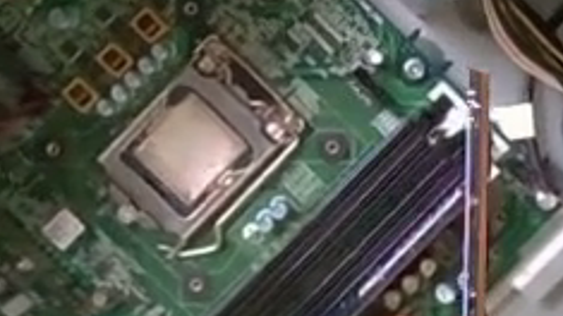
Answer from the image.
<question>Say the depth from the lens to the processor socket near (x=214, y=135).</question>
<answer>35.9 centimetres</answer>
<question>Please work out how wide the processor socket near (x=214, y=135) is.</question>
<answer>6.7 centimetres</answer>
